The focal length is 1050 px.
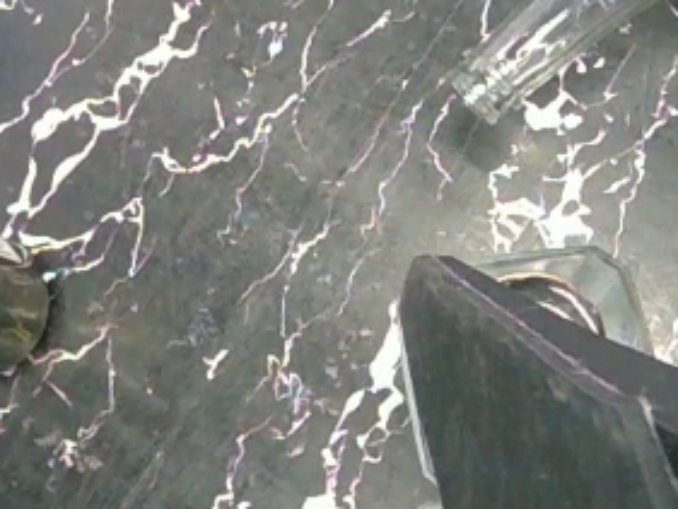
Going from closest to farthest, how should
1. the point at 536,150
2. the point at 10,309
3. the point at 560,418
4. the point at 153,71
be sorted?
the point at 560,418
the point at 10,309
the point at 536,150
the point at 153,71

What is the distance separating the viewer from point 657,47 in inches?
20.28

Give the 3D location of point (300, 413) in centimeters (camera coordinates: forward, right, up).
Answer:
(51.0, -2.1, -7.4)

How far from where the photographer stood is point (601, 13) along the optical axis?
17.55 inches

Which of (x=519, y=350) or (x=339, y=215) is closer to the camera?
(x=519, y=350)

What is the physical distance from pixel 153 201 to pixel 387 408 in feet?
0.507

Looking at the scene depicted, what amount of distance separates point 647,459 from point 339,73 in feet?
1.505

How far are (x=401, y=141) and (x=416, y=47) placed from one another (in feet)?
0.161

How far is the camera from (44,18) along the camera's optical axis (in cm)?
56.6

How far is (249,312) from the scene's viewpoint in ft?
1.710

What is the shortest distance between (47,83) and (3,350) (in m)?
0.155

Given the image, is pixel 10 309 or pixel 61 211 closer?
pixel 10 309

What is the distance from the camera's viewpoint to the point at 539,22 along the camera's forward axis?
0.446 meters

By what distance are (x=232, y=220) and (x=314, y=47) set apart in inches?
3.90

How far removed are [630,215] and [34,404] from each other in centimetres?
30.0

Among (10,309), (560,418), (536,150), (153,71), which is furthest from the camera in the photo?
(153,71)

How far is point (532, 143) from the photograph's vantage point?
20.30 inches

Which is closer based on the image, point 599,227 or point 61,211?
point 599,227

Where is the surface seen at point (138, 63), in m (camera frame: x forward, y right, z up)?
(0.552, -0.108, 0.103)

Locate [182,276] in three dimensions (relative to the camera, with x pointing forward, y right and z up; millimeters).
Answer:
(529, -80, -11)

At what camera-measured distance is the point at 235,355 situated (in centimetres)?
51.9

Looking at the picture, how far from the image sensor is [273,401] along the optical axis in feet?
1.683

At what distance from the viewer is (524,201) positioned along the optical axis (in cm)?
51.2
